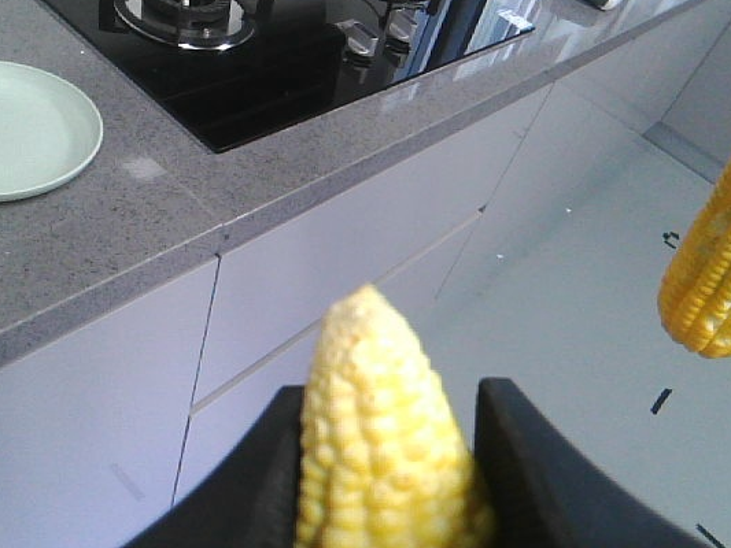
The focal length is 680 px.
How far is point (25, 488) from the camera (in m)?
0.71
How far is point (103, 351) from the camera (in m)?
0.66
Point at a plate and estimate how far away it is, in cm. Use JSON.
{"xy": [34, 125], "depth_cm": 67.1}
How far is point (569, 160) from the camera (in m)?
1.82
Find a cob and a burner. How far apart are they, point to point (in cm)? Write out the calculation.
Cob: pixel (395, 525), depth: about 8.1 cm
Burner: pixel (181, 8), depth: about 83.7 cm
Gap in the image plane: about 42.1 cm
Depth gap = 83.7 - 8.1 = 75.6 cm
Straight-line distance = sqrt(gap in the image plane^2 + depth gap^2) = sqrt(42.1^2 + 75.6^2) = 86.5 cm
